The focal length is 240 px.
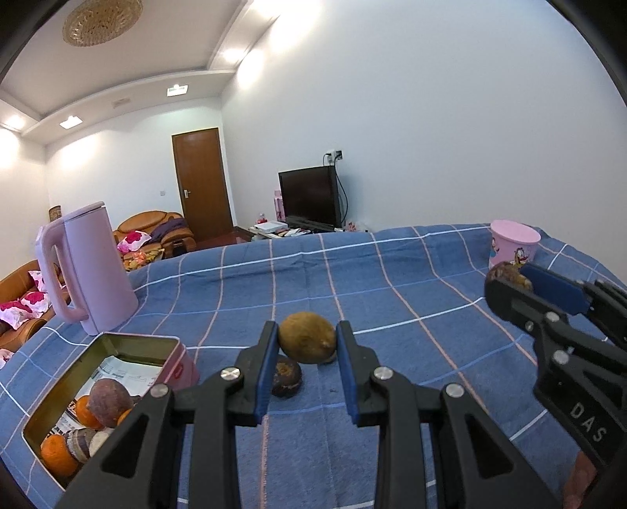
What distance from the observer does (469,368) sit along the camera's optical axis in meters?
0.175

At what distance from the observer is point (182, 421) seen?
0.203 ft

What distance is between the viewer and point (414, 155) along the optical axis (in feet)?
3.602

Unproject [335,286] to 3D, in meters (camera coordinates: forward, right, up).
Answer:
(0.366, 0.045, -0.028)

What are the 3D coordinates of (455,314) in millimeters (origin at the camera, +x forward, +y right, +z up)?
(255, 187, -59)

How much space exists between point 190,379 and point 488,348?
0.309m

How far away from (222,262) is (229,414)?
1.201 ft

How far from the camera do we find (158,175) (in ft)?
10.867

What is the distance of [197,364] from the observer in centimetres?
23.5

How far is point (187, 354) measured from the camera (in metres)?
0.207

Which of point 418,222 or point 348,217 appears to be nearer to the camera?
point 418,222

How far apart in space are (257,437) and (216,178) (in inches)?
175.48

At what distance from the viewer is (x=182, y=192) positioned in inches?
143.03

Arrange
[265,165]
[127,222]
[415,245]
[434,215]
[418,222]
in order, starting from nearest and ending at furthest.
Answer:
[415,245] < [434,215] < [418,222] < [265,165] < [127,222]

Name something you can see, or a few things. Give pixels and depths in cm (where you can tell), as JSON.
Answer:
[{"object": "brown-purple fruit", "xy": [108, 403]}, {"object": "dark wrinkled fruit", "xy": [287, 378], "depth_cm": 19.0}, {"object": "tin", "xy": [129, 345], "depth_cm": 22.2}, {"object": "blue checked cloth", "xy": [392, 282], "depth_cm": 35.8}, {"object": "printed paper", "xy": [129, 373], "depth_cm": 21.1}, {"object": "pink kettle", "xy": [88, 269]}]

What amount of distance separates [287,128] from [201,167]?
2.432 metres

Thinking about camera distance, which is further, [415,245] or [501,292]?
[415,245]

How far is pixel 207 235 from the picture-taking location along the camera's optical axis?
4.065 meters
